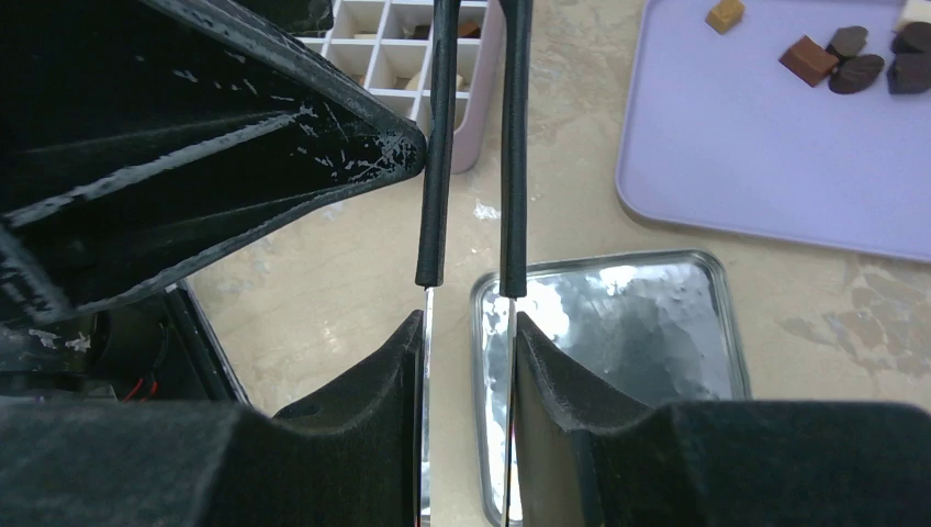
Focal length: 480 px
Measured horizontally, which side edge of the photo is a longer distance from the lilac tray at column 761, row 156: right or left?
A: right
B: left

B: left

Does the right side of the frame lie nearer to the lilac tray at column 761, row 156 than the left side does?
A: no
B: yes

B: yes

